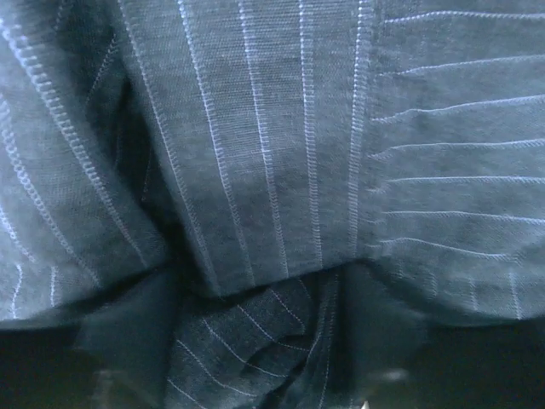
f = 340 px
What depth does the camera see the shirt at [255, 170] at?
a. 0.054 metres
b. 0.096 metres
b.

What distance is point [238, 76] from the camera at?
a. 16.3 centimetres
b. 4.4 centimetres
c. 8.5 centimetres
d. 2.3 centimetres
c.

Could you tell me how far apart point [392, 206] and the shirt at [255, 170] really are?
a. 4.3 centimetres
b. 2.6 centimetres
a.

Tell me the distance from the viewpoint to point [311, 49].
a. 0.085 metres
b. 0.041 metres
a.

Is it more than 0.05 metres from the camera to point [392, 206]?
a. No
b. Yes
b.

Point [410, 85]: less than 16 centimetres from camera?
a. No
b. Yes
b.

